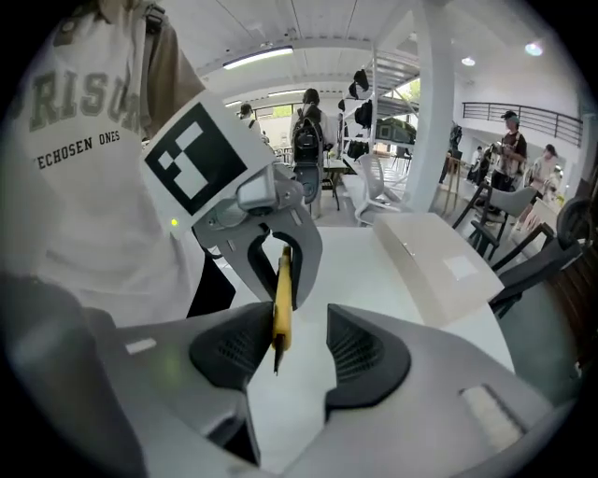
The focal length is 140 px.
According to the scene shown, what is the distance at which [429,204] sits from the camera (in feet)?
3.939

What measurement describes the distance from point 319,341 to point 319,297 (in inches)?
3.25

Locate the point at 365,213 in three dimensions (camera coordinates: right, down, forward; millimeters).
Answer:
(555, -184, 1171)

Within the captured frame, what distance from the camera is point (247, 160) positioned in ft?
0.308

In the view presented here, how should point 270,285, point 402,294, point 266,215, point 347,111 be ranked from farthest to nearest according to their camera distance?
point 347,111
point 402,294
point 270,285
point 266,215

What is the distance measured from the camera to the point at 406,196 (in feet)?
4.251

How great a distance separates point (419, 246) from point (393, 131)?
146.3 centimetres

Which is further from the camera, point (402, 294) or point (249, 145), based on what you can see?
point (402, 294)

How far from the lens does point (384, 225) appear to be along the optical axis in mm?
353

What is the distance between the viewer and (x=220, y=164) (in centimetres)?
9.1

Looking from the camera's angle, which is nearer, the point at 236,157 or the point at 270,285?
the point at 236,157

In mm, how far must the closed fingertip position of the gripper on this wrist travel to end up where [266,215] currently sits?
77

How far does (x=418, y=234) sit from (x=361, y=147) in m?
1.582

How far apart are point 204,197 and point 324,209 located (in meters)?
2.172

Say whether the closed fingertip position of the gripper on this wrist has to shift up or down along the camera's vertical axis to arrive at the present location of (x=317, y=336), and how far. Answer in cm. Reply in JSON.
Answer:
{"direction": "down", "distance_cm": 11.8}

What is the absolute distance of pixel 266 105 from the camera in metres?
3.504

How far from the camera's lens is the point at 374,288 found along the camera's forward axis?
266 millimetres

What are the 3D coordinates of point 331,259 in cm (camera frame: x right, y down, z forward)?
(7.0, 6.2, 33.9)

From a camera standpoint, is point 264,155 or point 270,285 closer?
point 264,155

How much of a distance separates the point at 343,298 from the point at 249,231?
0.728 feet

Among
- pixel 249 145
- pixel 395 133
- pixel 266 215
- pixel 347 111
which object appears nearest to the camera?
pixel 249 145

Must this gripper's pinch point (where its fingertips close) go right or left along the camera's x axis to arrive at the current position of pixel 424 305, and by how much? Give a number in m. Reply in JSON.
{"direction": "right", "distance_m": 0.230}

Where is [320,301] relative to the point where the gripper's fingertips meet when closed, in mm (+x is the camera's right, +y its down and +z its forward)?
(40, 77, 149)

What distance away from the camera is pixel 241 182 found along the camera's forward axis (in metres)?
0.098

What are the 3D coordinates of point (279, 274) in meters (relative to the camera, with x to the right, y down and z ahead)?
(-0.025, 0.044, 0.146)

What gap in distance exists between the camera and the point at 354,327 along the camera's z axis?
49 mm

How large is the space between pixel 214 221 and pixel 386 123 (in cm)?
176.7
